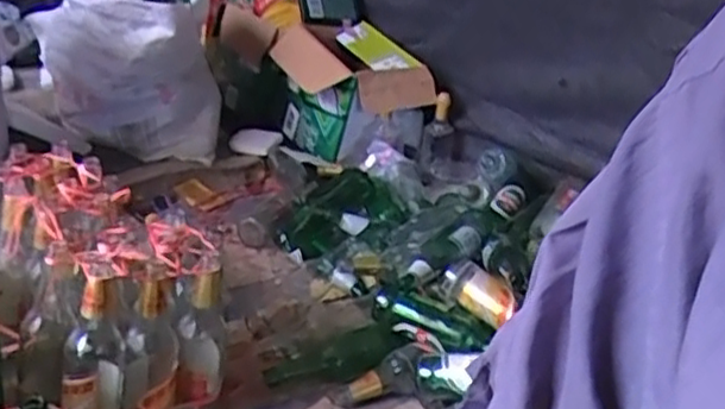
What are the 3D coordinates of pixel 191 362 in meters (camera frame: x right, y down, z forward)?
(-0.219, 0.202, 0.980)

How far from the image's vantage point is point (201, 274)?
0.96 m

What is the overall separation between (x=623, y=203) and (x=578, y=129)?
1.27 m

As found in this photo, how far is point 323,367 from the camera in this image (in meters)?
1.16

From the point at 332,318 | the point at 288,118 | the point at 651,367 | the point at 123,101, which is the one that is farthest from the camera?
the point at 288,118

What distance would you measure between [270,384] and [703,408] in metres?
0.94

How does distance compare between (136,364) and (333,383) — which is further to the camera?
(333,383)

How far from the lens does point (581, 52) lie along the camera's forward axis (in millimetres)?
1466

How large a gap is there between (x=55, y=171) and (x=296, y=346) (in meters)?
0.44

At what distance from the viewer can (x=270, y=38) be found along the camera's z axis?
179.9 cm

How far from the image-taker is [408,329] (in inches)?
45.81

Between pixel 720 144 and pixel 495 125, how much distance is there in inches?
57.61

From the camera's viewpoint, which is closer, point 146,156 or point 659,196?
point 659,196

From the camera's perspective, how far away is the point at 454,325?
1.16 m

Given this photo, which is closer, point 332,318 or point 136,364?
point 136,364

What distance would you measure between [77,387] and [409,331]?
1.595 feet

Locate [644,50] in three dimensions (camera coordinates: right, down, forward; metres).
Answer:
(0.496, -0.271, 1.343)

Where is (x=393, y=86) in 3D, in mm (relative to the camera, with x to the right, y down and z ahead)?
(69, -261, 1685)

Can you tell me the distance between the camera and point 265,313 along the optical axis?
4.044 ft

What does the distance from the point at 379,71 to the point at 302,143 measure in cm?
25.5

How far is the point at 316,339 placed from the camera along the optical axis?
1.19 m

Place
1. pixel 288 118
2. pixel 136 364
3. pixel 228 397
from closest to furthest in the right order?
1. pixel 136 364
2. pixel 228 397
3. pixel 288 118

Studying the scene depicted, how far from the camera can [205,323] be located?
976mm
